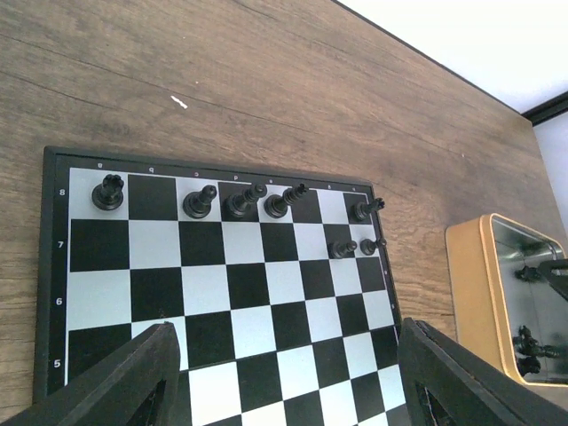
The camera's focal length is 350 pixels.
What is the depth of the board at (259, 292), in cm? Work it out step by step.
Actual size ≈ 27.9 cm
Edge pixels: (39, 282), (396, 299)
Size in pixels = √((396 - 39)² + (299 - 282)²) = 357 px
Depth = focal length · actual size / size in pixels = 350 · 27.9 / 357 = 27.4 cm
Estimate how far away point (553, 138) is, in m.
0.742
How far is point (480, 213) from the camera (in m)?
0.499
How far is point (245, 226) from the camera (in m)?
0.264
